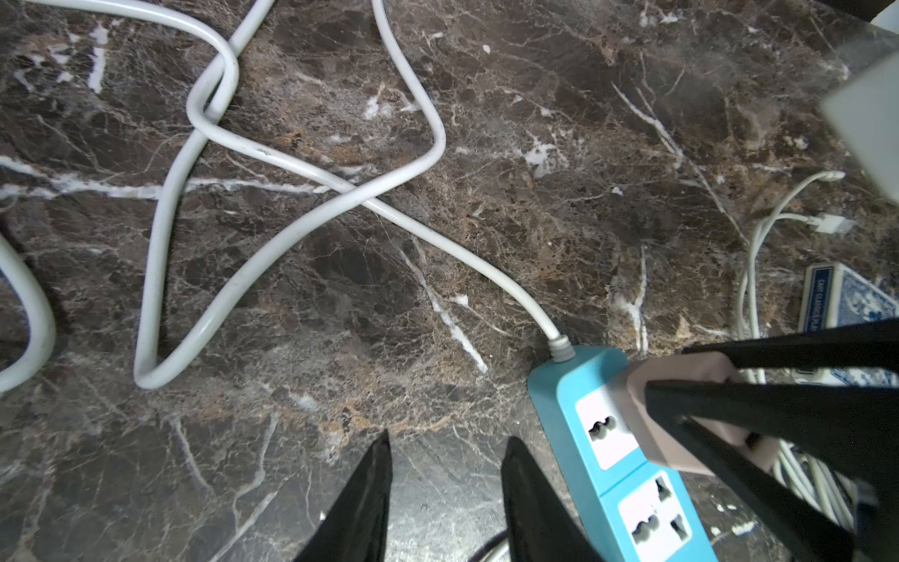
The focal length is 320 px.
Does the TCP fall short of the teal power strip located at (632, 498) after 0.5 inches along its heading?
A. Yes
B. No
A
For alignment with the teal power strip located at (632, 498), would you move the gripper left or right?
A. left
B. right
B
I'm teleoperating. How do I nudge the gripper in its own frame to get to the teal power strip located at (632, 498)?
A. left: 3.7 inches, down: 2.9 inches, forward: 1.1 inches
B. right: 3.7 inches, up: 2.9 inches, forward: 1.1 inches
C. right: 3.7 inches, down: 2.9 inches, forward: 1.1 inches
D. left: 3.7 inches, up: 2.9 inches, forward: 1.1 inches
C
